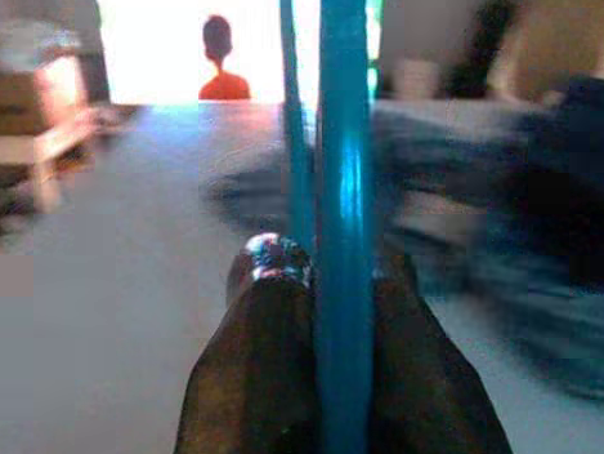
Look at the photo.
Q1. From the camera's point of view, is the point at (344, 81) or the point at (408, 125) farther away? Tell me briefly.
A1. The point at (408, 125).

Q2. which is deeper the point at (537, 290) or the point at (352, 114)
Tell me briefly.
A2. The point at (537, 290) is further.

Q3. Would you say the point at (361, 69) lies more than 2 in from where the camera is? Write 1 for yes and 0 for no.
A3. 1

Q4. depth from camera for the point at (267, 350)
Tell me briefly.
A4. 2.5 in.

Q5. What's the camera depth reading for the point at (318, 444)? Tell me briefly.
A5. That's 2.3 in.

